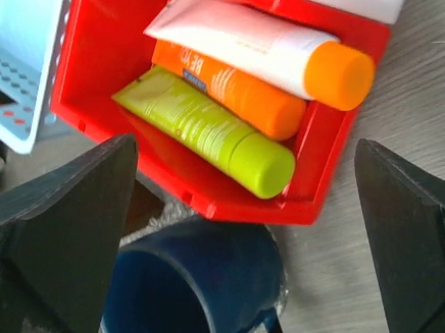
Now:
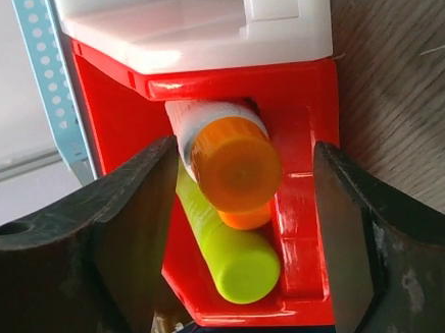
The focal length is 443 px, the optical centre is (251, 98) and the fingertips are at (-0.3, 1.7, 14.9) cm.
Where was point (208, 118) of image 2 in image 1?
[319, 38]
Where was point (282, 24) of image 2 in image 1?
out of view
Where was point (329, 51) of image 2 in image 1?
[394, 20]
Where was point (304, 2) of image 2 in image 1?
out of view
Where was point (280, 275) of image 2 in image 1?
[290, 180]
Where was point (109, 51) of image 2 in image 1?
out of view
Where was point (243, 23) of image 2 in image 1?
out of view
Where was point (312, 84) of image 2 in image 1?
[379, 38]
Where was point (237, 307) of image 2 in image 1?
[252, 199]
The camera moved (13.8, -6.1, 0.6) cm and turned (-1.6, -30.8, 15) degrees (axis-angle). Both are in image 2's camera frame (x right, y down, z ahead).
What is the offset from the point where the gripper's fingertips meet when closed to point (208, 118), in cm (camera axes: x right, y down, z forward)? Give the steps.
Match in image 1: (319, 38)
Lens distortion: small
Corrected for the turn = (319, 38) rotated by (1.6, 30.8, -15) degrees = (586, -50)
Shift in x = 586 - 208 = 378 px
Pixels from centre = 586 - 251 = 335 px
Depth = (focal length * move right - pixels from centre * move ahead) / shift = (443 * 13.8 - 335 * 0.6) / 378 = (6113.4 - 201) / 378 = 5912.4 / 378 = 15.6 cm
Right of the camera = (x - centre x) * depth / focal length = (208 - 251) * 15.6 / 443 = -1.5 cm
Down from the camera = (y - centre y) * depth / focal length = (118 - 98) * 15.6 / 443 = 0.7 cm
Offset = (right, down, depth) - fingertips = (-1.5, 0.7, 15.6) - (-0.3, 1.7, 14.9) = (-1.2, -1.0, 0.7) cm
Between the fingers? maybe
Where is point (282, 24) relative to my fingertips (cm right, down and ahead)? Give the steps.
Match in image 1: out of view, so can't triangulate
Depth by eye: about 15.0 cm
Right of the camera = (x - centre x) * depth / focal length = (282 - 251) * 15.0 / 443 = 1.0 cm
Down from the camera = (y - centre y) * depth / focal length = (24 - 98) * 15.0 / 443 = -2.5 cm
Offset = (right, down, depth) - fingertips = (1.0, -2.5, 15.0) - (-0.3, 1.7, 14.9) = (1.3, -4.2, 0.1) cm
Between the fingers? no
